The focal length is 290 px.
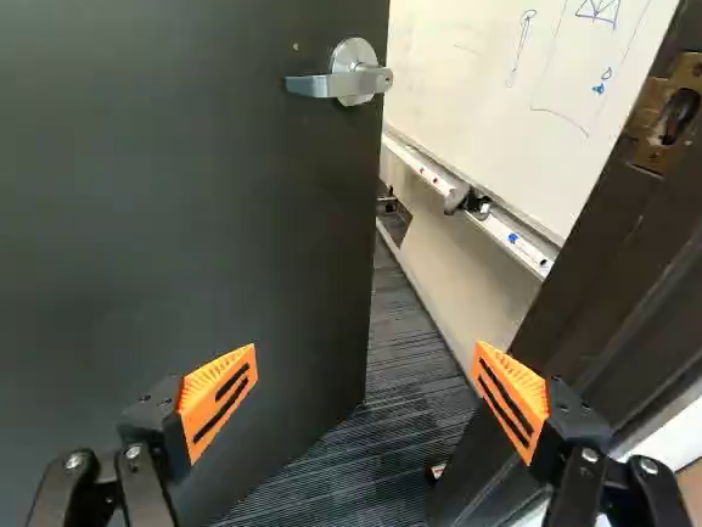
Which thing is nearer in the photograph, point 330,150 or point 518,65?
point 330,150

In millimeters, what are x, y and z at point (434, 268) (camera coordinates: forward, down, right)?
(1409, 24, 410)

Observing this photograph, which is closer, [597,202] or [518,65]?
[597,202]

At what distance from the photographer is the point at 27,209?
0.300 m

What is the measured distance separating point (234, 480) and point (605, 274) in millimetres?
904

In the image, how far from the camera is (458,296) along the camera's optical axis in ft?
3.993

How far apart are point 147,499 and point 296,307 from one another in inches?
20.00

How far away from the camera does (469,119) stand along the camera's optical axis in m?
0.864

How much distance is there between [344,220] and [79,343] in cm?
44.1

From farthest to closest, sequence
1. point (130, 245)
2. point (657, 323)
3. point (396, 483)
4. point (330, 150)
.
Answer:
point (396, 483) > point (330, 150) > point (130, 245) > point (657, 323)

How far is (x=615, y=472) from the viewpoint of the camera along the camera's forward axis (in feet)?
0.303

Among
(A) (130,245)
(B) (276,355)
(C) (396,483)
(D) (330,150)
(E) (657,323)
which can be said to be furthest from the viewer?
(C) (396,483)

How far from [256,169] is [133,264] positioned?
206mm

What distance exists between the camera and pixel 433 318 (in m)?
1.260

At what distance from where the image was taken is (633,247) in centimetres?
21.5

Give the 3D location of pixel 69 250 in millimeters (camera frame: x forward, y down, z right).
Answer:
(336, -15, -325)

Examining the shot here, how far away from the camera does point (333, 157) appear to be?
49.1cm

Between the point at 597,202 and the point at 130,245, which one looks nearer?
the point at 597,202

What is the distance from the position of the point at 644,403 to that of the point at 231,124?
1.664 ft

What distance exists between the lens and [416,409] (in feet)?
3.275

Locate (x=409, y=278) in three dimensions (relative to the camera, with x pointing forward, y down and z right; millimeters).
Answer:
(1484, 75, 300)

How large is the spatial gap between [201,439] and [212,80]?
14.84 inches

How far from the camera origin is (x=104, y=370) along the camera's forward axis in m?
0.413
